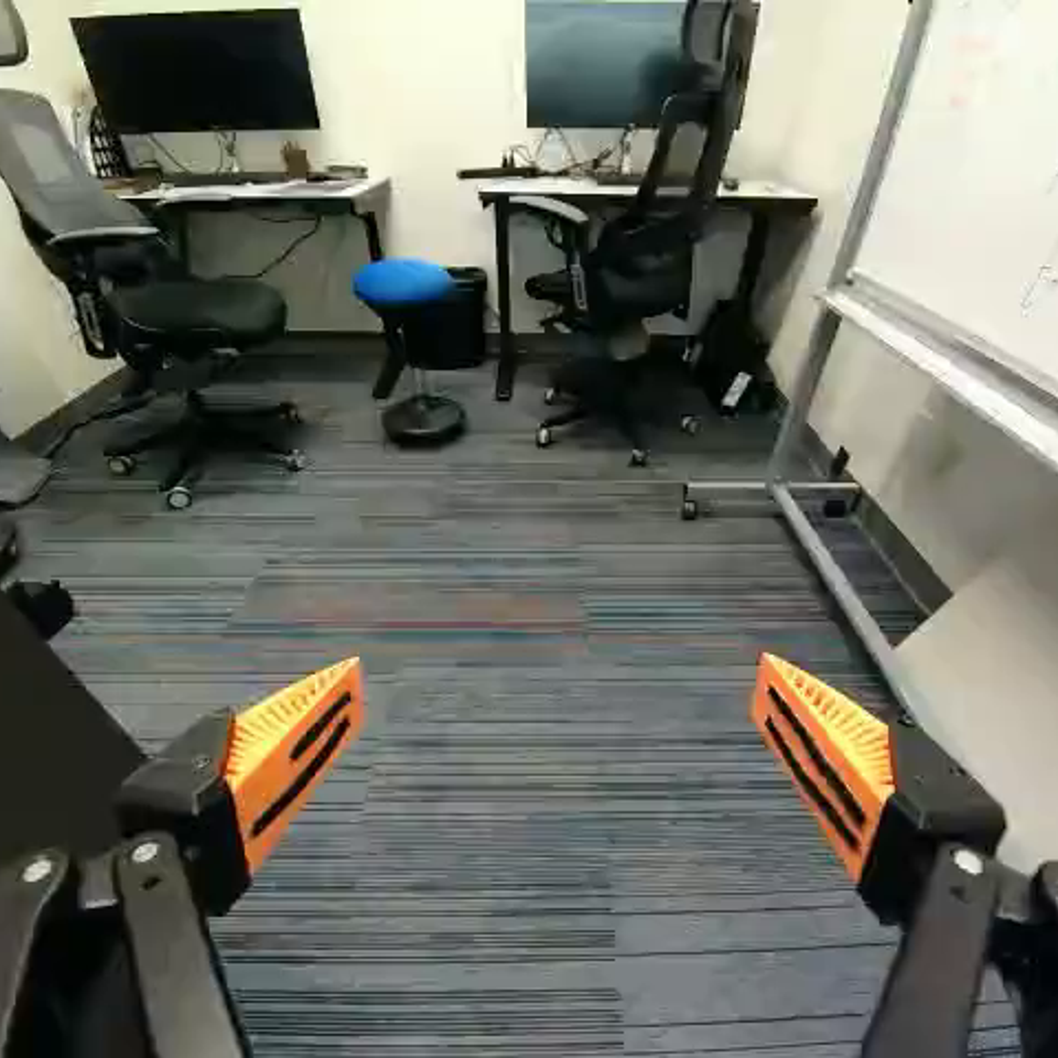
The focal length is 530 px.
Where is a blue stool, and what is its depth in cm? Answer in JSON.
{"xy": [406, 292], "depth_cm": 160.0}
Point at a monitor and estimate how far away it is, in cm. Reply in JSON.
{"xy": [210, 71], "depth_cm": 184.4}
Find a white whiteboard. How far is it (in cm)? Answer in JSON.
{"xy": [1052, 208], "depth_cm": 71.8}
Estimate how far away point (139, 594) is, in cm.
137.7
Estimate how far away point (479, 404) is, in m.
2.268
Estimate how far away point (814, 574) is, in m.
1.469
